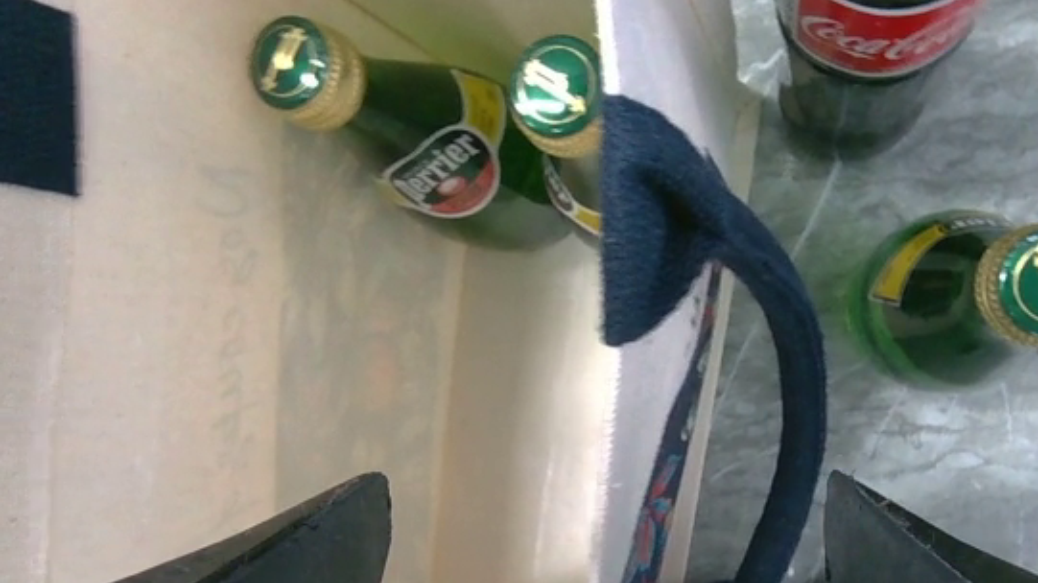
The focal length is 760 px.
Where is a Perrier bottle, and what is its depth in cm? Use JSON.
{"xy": [428, 127], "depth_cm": 25.0}
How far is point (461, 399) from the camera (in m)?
0.397
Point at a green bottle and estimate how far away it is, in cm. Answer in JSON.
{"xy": [966, 290], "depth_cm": 19.9}
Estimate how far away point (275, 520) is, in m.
0.118
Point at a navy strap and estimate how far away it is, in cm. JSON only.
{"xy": [672, 215], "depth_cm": 12.7}
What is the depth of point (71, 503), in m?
0.210
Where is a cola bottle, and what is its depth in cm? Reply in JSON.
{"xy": [872, 14], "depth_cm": 19.3}
